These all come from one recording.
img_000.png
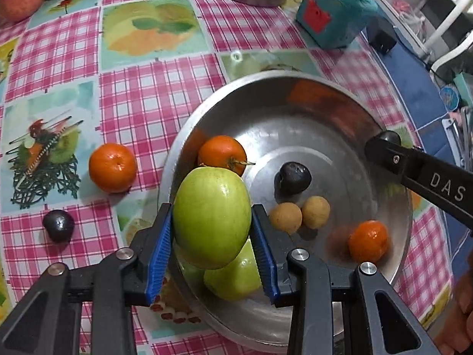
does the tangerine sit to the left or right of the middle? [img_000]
left

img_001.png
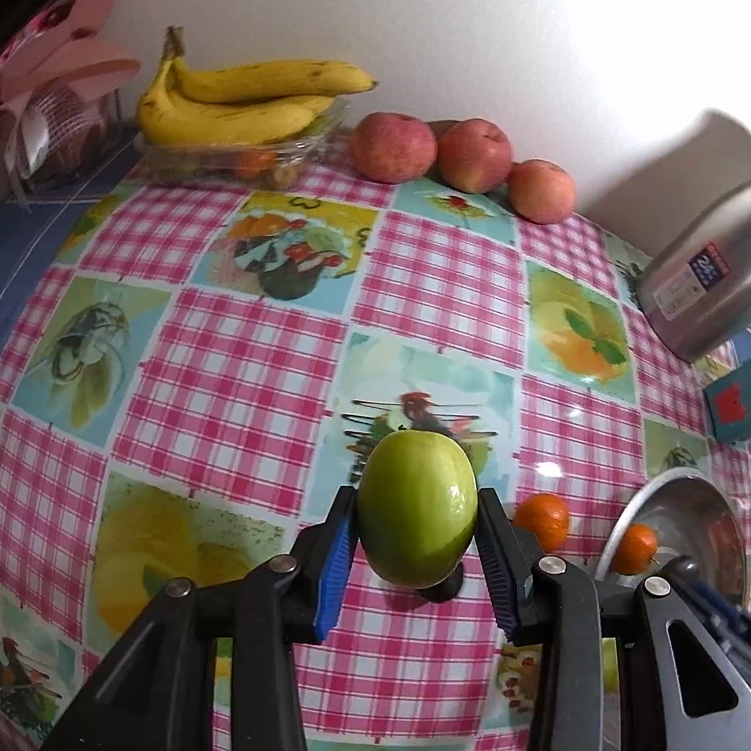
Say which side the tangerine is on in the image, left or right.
right

